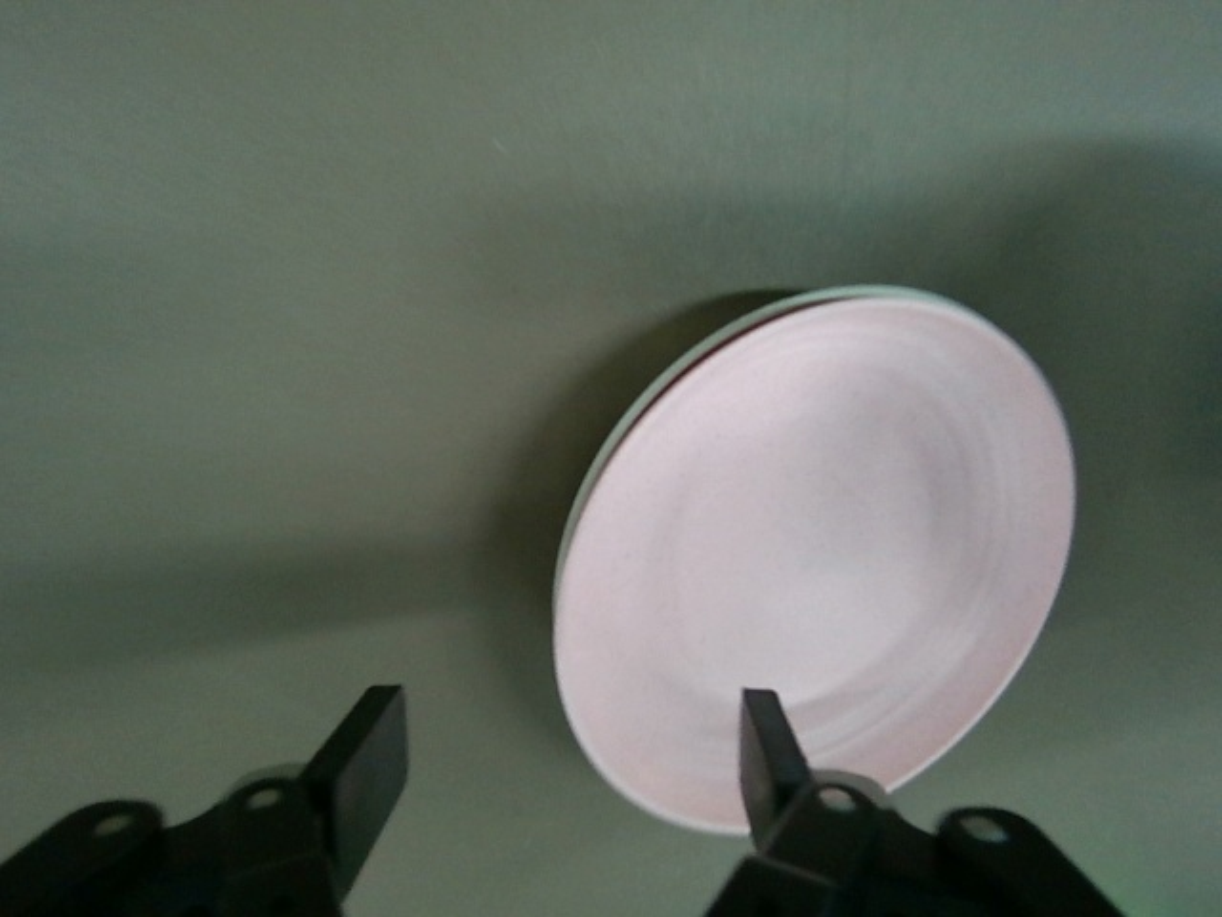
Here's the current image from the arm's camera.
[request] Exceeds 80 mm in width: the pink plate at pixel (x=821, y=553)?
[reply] Yes
